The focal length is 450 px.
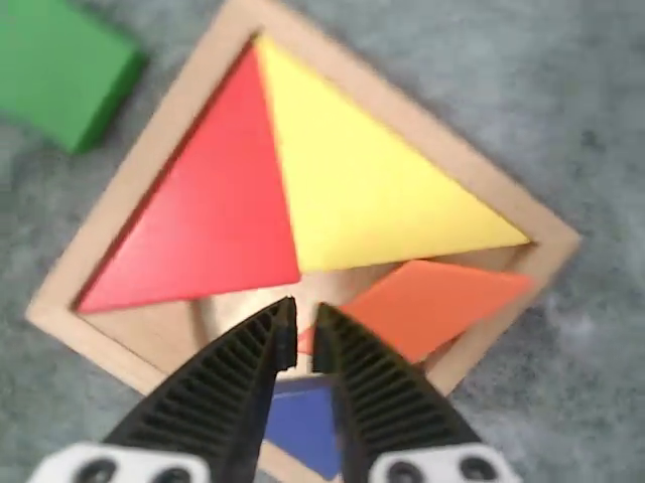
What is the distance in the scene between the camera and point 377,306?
139 millimetres

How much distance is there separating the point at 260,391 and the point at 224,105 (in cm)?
8.0

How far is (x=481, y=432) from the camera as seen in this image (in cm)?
16.1

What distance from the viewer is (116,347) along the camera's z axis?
5.61 inches

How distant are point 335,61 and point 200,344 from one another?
96mm

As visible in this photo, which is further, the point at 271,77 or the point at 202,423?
the point at 271,77

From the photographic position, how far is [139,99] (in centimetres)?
13.9

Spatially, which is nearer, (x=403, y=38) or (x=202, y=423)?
(x=202, y=423)

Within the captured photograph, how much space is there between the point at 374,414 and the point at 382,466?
0.015m

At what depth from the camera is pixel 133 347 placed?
144 millimetres

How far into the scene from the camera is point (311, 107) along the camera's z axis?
0.130 meters

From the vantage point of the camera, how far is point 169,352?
145 millimetres

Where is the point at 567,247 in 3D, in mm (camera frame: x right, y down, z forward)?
(72, 2, 140)

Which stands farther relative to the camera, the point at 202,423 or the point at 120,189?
the point at 120,189

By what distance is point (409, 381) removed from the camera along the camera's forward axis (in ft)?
0.311

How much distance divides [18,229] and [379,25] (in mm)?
130

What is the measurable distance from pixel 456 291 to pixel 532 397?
0.055 metres

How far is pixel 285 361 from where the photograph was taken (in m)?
0.116

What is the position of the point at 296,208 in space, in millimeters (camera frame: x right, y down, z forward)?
(-11, -10, 135)

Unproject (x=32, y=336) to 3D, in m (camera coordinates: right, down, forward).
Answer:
(-0.100, 0.032, 0.152)

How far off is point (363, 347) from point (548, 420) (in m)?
0.095
